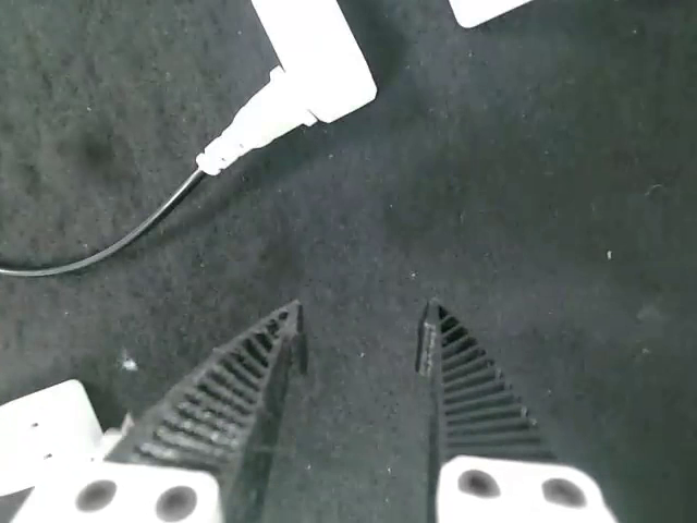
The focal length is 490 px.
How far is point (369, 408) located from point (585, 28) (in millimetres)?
137

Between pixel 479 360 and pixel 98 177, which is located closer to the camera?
pixel 479 360

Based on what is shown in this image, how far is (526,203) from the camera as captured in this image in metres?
0.156

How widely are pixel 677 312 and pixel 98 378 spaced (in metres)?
0.198

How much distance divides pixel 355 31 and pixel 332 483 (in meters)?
0.152

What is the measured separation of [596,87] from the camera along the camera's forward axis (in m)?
0.150

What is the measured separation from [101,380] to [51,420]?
2.0 cm

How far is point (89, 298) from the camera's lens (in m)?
0.181

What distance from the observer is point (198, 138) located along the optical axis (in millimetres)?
169

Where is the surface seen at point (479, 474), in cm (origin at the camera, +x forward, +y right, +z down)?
(7.7, 2.1, 3.4)

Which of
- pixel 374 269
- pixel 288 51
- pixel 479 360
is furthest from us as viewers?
pixel 374 269

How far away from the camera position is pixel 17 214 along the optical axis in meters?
0.182

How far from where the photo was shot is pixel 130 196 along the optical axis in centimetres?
17.5

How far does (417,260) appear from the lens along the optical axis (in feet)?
0.531

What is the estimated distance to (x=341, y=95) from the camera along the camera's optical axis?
14.4cm

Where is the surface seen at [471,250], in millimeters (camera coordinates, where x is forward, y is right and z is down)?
(159, 41, -1)

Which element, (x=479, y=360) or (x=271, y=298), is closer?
(x=479, y=360)

